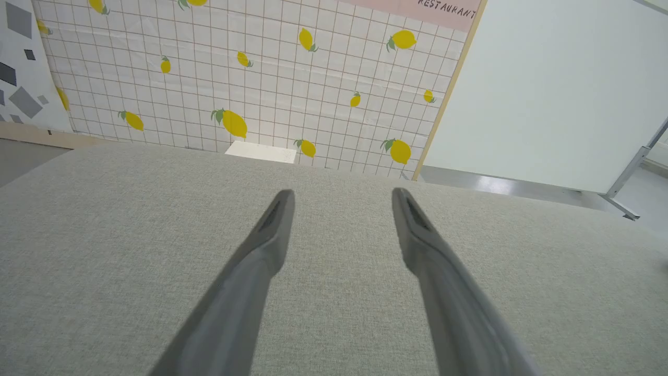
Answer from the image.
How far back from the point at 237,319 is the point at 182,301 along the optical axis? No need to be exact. 12 cm
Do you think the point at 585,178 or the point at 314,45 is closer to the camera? the point at 314,45
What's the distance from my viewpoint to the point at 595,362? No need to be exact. 20 cm
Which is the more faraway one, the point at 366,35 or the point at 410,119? the point at 410,119
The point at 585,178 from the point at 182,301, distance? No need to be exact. 171 cm
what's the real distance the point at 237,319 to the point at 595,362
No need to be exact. 31 cm
